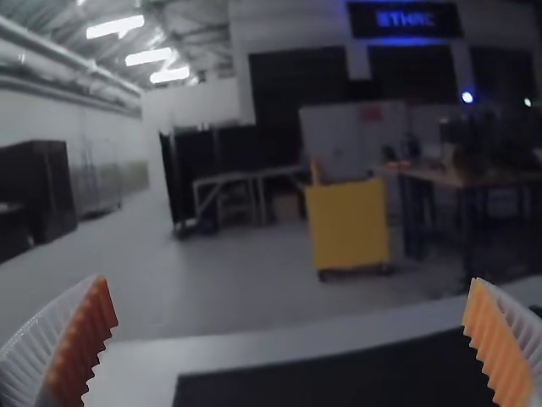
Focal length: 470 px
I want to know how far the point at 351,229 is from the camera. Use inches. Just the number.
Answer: 180.1
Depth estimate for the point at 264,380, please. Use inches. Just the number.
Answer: 39.6
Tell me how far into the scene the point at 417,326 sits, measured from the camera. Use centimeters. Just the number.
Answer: 120.9
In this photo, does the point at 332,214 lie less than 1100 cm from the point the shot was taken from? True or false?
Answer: true
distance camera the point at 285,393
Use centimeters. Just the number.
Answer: 93.2
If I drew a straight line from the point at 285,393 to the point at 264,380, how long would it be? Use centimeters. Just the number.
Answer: 8.8
